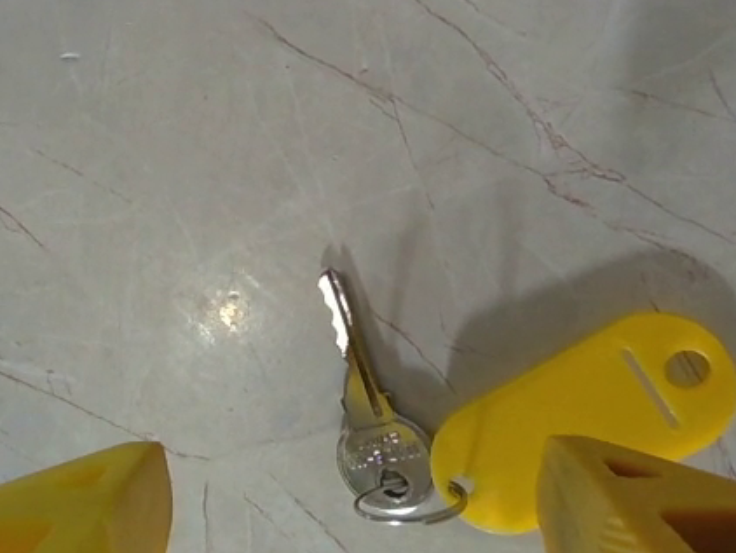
> Would you need to subtract from the oval yellow fob at [653, 384]'s x-coordinate to reach the centre's x?
yes
> If you listed the objects in the order a Hebrew reader scans a line, which comes first, the oval yellow fob at [653, 384] or the small silver key at [381, 445]?
the oval yellow fob
